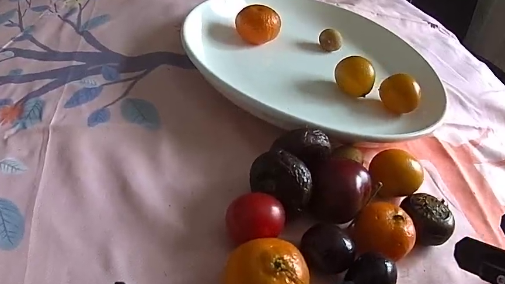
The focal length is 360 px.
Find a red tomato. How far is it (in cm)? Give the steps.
Position in the image: (256, 214)
Edge pixels: (225, 222), (284, 211)
Size in the image = sqrt((284 - 225)^2 + (222 - 211)^2) = 60 px
True size ≈ 3.1 cm
Depth = focal length * true size / size in the image = 360 * 3.1 / 60 = 18.6 cm
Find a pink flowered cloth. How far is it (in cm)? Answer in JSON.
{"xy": [32, 156], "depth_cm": 21.7}
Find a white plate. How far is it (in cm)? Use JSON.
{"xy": [282, 80], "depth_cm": 29.9}
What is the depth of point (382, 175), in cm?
22.3
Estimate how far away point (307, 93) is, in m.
0.292
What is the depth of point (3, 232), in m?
0.178
